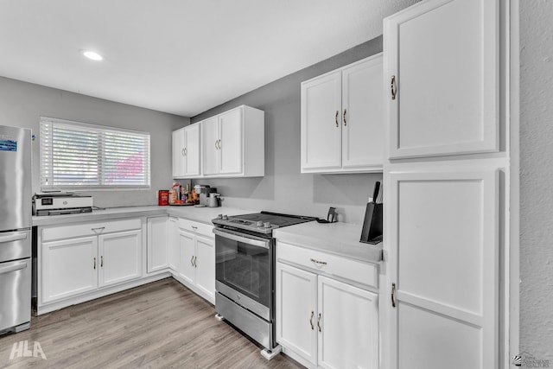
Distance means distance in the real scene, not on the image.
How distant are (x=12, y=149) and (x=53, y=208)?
0.73 metres

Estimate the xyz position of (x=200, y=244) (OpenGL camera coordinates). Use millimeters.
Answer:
(-832, -658, -2750)

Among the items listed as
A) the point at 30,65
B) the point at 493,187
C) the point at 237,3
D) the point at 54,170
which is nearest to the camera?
the point at 493,187

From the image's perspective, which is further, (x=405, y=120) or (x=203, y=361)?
(x=203, y=361)

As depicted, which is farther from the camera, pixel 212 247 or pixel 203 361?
pixel 212 247

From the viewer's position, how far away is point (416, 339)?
1.23m

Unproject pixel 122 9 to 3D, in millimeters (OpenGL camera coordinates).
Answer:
(-1010, 1149, -1655)

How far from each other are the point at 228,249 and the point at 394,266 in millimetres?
1453

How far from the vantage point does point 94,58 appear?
2291 millimetres

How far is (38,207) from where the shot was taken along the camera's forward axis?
261 centimetres

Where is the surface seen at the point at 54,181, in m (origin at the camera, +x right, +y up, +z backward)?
(-2.68, 0.04, -3.04)

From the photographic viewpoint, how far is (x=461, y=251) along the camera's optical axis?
109 cm

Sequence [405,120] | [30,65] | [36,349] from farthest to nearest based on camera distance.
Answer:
[30,65] > [36,349] > [405,120]

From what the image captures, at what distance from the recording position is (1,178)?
2.16 m

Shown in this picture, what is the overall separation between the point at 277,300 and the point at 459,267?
4.06 feet

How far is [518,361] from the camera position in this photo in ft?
1.54

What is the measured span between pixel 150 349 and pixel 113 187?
2.36 m

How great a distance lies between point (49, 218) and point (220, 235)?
175cm

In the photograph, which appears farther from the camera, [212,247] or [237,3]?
[212,247]

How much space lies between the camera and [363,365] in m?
1.46

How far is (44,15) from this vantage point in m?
1.73

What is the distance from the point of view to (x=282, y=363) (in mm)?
1851

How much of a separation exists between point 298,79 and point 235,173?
46.6 inches
